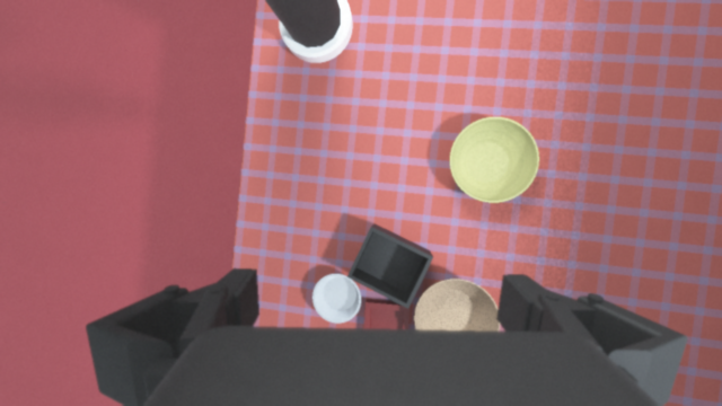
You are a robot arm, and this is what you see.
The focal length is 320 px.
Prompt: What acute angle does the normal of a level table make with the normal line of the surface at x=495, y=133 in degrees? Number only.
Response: 44

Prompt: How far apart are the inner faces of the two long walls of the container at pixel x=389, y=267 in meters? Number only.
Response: 0.056

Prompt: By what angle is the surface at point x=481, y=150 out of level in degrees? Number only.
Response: 2

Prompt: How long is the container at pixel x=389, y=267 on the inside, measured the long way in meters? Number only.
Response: 0.068

